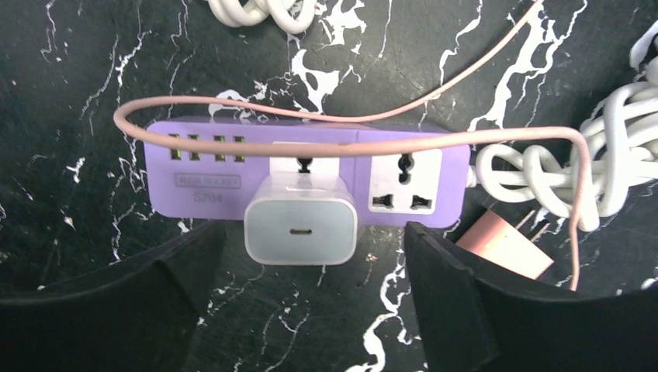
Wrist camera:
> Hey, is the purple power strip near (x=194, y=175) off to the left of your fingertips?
yes
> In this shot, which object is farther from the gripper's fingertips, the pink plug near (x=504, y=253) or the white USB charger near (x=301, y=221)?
pink plug
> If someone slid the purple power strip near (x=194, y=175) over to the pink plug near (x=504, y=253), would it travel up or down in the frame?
down
